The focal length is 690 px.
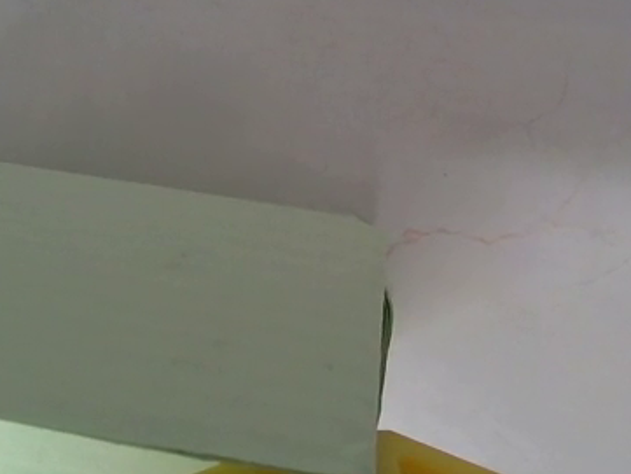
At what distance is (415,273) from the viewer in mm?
192

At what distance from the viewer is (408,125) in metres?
0.19

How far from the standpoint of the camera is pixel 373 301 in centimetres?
8.3

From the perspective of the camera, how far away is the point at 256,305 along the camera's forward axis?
81mm

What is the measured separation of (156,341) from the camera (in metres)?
0.08

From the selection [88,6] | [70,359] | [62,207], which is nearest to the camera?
[70,359]

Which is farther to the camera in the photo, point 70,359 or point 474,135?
point 474,135

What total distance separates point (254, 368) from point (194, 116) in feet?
0.46

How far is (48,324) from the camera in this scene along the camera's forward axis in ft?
0.25

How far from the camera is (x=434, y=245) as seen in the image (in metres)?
0.19

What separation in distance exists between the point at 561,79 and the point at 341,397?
139 millimetres

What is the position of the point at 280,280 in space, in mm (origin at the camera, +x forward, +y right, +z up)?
(85, -4, -5)

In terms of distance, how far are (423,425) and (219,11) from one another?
0.433 feet

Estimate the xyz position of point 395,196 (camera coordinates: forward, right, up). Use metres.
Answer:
(0.191, 0.023, 0.011)

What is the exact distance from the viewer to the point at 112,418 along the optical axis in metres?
0.07

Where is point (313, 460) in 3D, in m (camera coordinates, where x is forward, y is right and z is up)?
(0.070, 0.000, -0.022)

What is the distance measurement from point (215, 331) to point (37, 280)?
0.02m

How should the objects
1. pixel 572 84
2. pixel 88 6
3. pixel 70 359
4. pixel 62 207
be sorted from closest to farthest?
1. pixel 70 359
2. pixel 62 207
3. pixel 572 84
4. pixel 88 6

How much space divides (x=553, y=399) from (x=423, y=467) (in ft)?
0.40

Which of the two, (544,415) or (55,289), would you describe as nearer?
(55,289)

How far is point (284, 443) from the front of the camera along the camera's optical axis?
6.9 centimetres

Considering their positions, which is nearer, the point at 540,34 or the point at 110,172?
the point at 540,34
